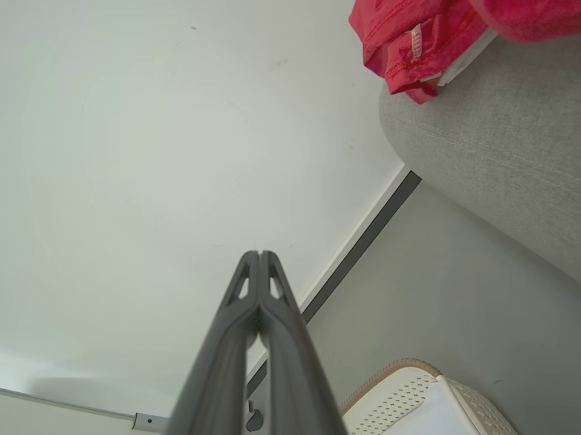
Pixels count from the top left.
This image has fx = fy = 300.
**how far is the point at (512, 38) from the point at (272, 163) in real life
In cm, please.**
About 52.9 cm.

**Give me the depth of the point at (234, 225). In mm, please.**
About 721 mm.

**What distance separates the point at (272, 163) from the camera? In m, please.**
About 0.668 m.

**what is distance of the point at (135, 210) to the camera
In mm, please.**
About 659 mm.

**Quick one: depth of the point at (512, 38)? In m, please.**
About 0.164 m.

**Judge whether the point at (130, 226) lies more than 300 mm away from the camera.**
Yes.

